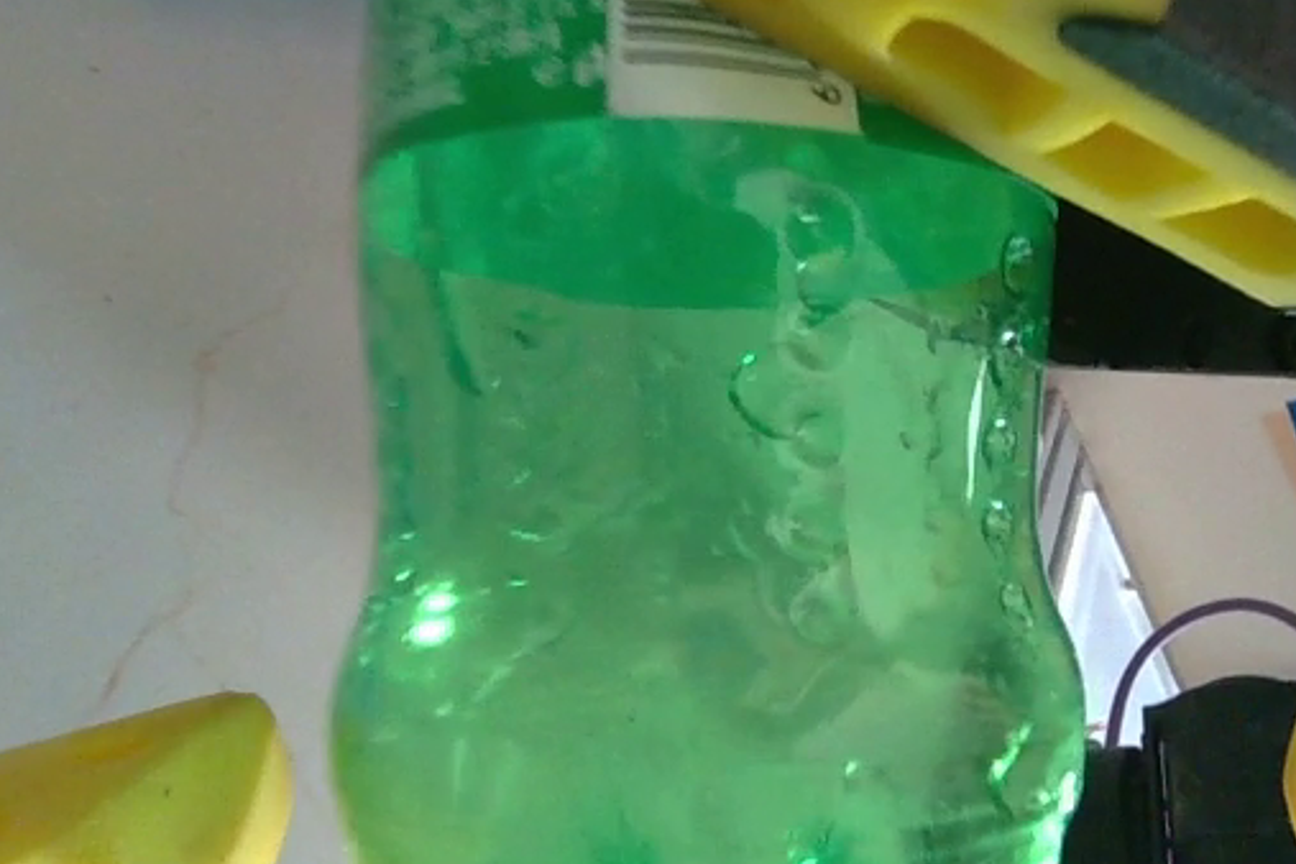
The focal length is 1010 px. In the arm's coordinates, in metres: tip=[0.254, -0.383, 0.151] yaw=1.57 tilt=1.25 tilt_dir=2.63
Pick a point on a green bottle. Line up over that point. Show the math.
Green bottle: pixel (706, 701)
Where the gripper would land: (105, 831)
Offset right in the image ≈ -0.025 m (measured parallel to the ground, though from here the point appears right of the landing spot)
Offset up in the image ≈ -0.002 m
Image right, in the arm's axes = (cos(yaw), sin(yaw)) = (cos(1.57), sin(1.57)) = (0.001, 1.000)
Image up, in the arm's axes = (-sin(yaw), cos(yaw)) = (-1.000, 0.001)
Move = offset right · image right + offset up · image up = -0.025 · (0.001, 1.000) + (-0.002) · (-1.000, 0.001) = (0.002, -0.025) m
Target = tip + move = (0.254, -0.383) + (0.002, -0.025) = (0.256, -0.408) m
Distance to move = √(0.002² + (-0.025)²) = 0.025 m
Lined up before moving (within 0.02 m)? 0.025 ≥ 0.02, so no
